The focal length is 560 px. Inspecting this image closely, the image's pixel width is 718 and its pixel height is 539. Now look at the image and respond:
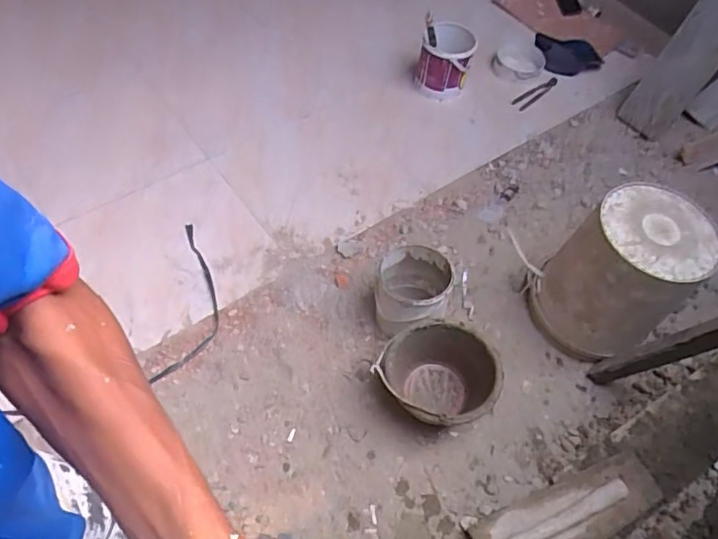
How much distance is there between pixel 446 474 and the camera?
121.0 cm

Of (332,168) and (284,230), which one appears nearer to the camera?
(284,230)

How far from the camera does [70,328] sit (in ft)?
1.056

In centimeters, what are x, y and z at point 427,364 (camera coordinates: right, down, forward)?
(16.1, 22.5, 133.0)

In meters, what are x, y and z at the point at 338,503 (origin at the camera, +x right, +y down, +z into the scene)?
(-0.043, 0.501, 1.194)

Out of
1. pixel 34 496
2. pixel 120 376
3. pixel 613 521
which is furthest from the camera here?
pixel 613 521

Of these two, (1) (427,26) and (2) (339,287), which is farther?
(1) (427,26)

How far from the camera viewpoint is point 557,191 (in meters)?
1.633

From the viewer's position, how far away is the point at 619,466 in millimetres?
1182

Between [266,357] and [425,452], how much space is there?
441 mm

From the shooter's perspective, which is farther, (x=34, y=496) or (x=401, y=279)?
(x=401, y=279)

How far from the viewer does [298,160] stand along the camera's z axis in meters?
1.798

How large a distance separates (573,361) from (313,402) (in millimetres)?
628

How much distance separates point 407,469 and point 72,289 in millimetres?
997

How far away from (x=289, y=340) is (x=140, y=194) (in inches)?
23.90

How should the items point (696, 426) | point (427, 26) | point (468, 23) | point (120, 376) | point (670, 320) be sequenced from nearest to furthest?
1. point (120, 376)
2. point (696, 426)
3. point (670, 320)
4. point (427, 26)
5. point (468, 23)

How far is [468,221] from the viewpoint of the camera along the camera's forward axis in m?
1.633

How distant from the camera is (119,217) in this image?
150.6cm

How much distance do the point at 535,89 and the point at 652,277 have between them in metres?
0.907

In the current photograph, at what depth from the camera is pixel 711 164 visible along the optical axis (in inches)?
66.35

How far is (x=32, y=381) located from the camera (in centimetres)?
33.0

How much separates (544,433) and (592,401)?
5.68 inches

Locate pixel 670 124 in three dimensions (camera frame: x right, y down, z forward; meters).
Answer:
(0.939, -0.435, 1.734)
